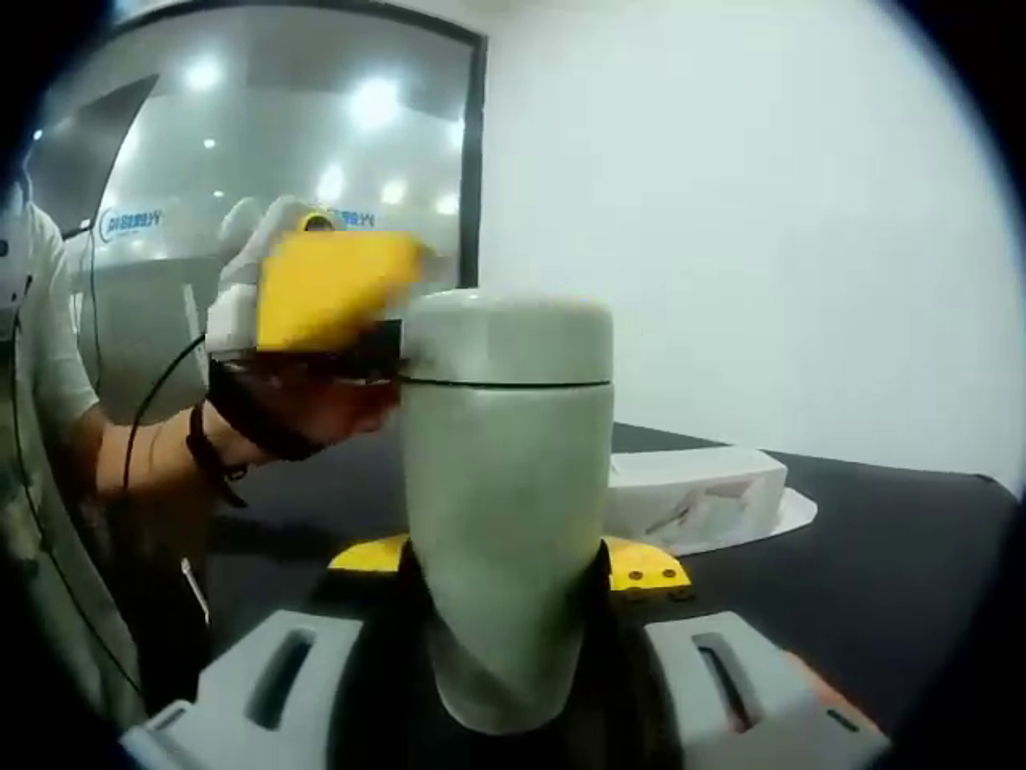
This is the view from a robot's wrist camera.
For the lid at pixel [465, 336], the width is 1.8 cm.
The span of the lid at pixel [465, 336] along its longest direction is 4.9 cm.
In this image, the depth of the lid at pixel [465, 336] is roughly 6.8 cm.
